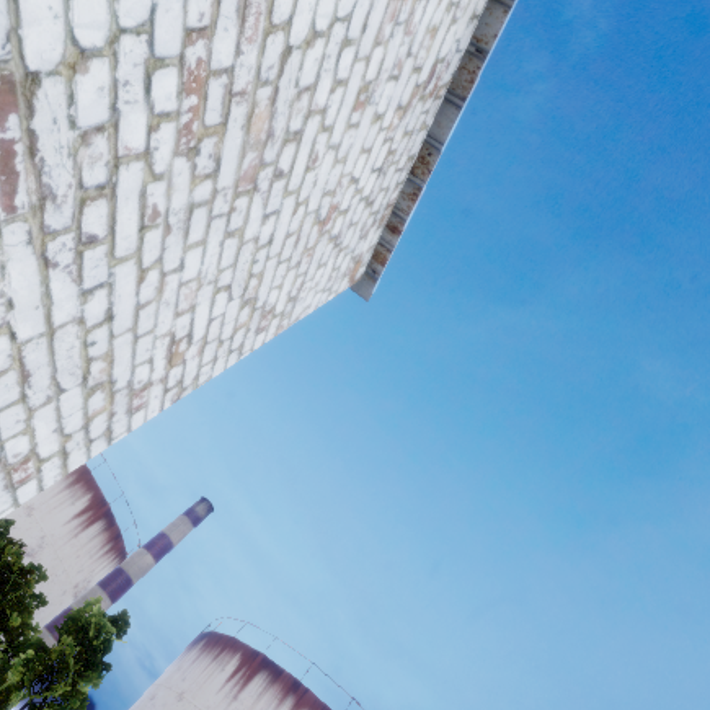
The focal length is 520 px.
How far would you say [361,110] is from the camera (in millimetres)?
5331

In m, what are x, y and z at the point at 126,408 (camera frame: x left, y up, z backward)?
(2.43, -0.56, -5.41)

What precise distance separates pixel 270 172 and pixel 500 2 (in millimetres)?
3649

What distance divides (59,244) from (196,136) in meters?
1.22

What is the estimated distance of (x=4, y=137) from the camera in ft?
8.39

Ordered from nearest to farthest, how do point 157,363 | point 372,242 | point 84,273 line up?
point 84,273, point 157,363, point 372,242

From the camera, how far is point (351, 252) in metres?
7.85

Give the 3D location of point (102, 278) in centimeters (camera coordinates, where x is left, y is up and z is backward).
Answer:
(193, 59, -383)

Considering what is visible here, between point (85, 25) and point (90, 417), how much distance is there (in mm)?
3536

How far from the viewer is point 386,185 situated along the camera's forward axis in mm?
7214

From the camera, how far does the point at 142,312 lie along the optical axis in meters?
4.53

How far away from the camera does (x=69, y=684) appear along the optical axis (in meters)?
20.1

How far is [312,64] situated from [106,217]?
211 centimetres

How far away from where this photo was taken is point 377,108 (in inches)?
220

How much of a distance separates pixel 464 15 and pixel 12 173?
5.20 m

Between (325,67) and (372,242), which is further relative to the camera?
(372,242)

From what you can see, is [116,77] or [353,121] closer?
[116,77]

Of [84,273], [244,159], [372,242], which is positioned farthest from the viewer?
[372,242]

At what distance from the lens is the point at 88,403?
4783 millimetres

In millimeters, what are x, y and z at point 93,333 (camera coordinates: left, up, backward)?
(2161, 185, -4174)

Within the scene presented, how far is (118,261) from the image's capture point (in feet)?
12.6

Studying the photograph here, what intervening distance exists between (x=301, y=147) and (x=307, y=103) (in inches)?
17.8

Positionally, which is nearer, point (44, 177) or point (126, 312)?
point (44, 177)
